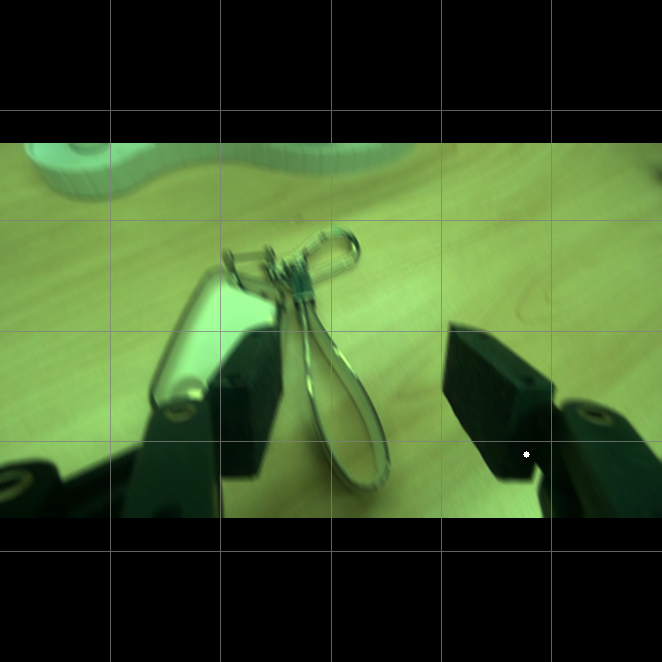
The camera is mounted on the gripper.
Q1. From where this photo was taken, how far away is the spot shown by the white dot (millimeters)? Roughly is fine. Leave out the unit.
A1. 77

